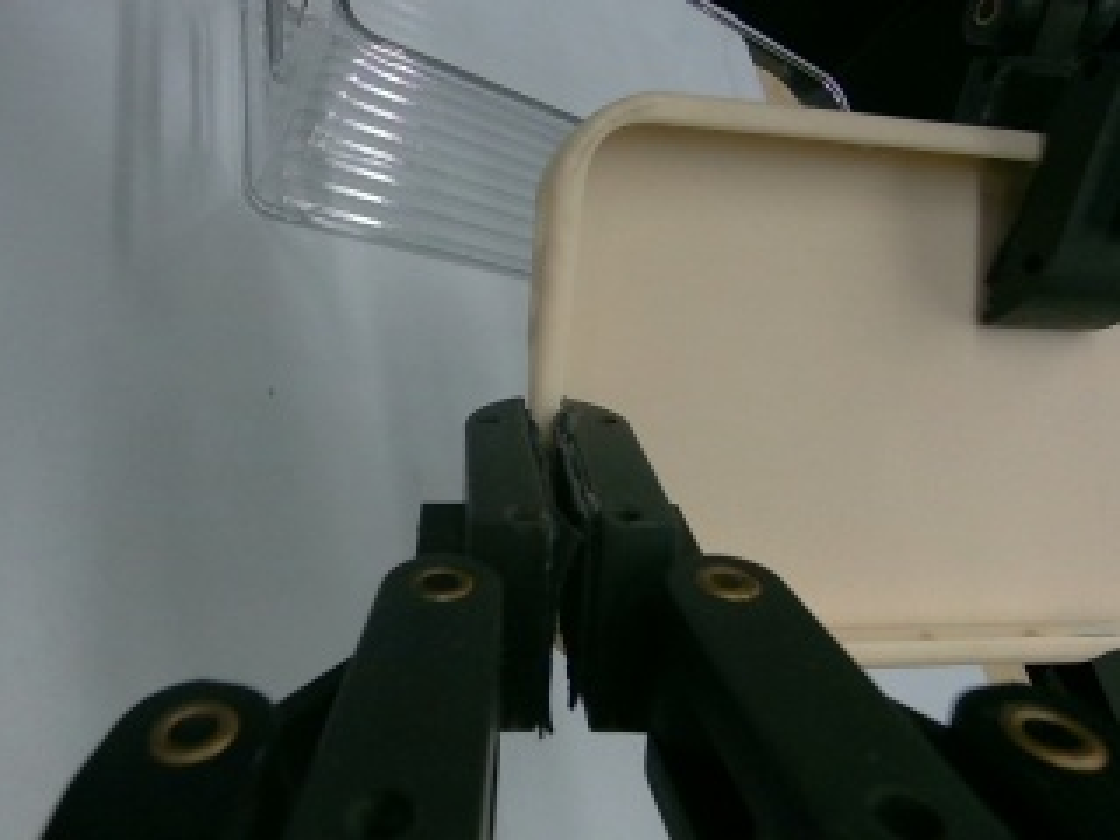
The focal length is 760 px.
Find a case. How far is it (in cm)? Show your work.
Location: (820, 351)
Endpoints: (875, 120), (875, 663)
Apparent span = 663 - 120 = 543 px
True span ≈ 8.3 cm
Distance = focal length · true span / apparent span = 760 · 8.3 / 543 = 11.6 cm
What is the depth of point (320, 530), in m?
0.20
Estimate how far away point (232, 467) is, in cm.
19.6
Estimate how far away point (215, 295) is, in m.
0.21
